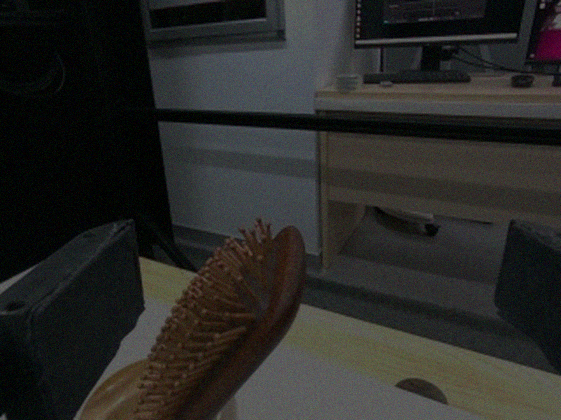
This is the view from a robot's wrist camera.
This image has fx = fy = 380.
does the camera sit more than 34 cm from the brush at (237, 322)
No
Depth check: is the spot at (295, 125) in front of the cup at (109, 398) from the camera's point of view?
No
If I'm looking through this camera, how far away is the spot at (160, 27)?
148.1 cm
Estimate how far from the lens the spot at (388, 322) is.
131.8 cm
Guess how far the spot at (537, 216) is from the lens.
117.8 cm
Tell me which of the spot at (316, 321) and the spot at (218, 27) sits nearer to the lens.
The spot at (316, 321)
